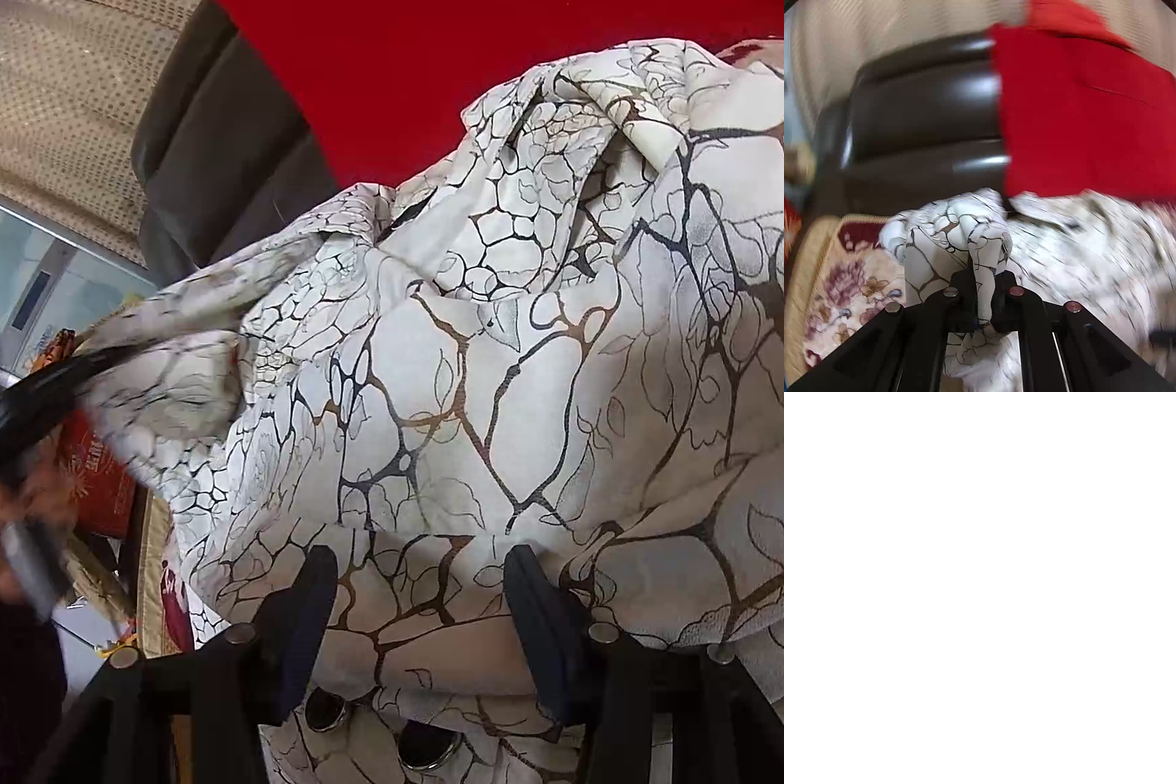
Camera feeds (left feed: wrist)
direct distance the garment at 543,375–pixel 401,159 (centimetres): 32.8
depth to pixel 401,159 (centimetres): 36.2
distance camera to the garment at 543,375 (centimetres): 12.8
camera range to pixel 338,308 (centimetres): 26.5
